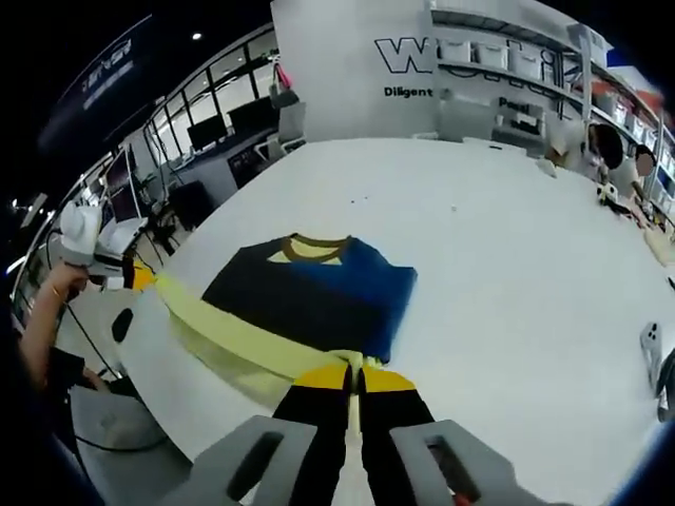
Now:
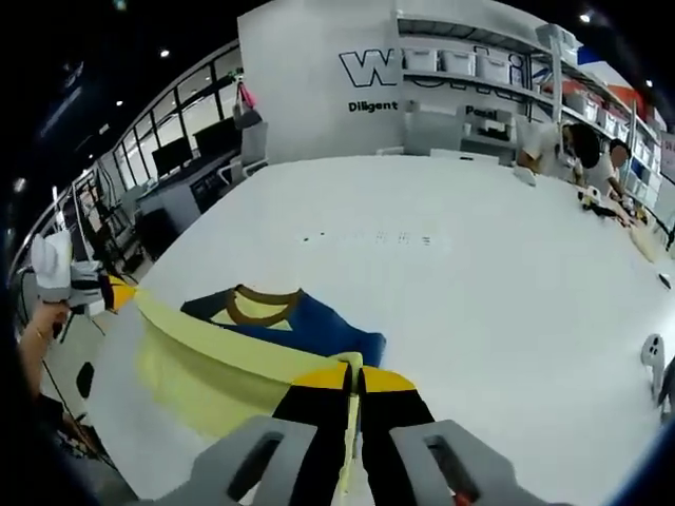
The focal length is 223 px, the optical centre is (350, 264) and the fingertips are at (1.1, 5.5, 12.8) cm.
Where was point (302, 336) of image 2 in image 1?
[349, 271]
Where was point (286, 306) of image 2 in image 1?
[337, 248]
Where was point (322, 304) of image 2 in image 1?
[368, 246]
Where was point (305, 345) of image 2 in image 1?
[345, 286]
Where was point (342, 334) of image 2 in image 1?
[383, 268]
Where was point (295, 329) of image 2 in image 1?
[345, 264]
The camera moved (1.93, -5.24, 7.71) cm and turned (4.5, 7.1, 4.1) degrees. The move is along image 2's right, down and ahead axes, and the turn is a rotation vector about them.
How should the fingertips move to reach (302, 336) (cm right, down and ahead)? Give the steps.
Same point in image 1: (349, 271)
Lens distortion: too large to triangulate
Depth by eye ≈ 26.1 cm
Right of the camera ≈ -5.9 cm
Down from the camera ≈ 9.0 cm
Offset = (right, down, depth) − fingertips = (-5.9, 9.0, 26.1) − (1.1, 5.5, 12.8) = (-7.0, 3.5, 13.3) cm
Between the fingers? no
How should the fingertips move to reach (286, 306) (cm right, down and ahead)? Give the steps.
Same point in image 1: (337, 248)
Lens distortion: small
With the camera's turn undone = (337, 248) rotated by (-4.5, -7.1, -4.1) degrees = (308, 267)
Disparity in y = 267 − 306 = -39 px
Pixels from centre = 267 − 264 = 3 px
Depth = (focal length × move down − pixels from centre × move ahead) ÷ disparity = (223 × (-5.24) − 3 × 7.71) ÷ (-39) = (-1168.52 − 23.13) ÷ (-39) = -1191.65 ÷ (-39) = 30.6 cm
Right of the camera ≈ -9.1 cm
Down from the camera ≈ 6.0 cm
Offset = (right, down, depth) − fingertips = (-9.1, 6.0, 30.6) − (1.1, 5.5, 12.8) = (-10.2, 0.5, 17.8) cm
Between the fingers? no
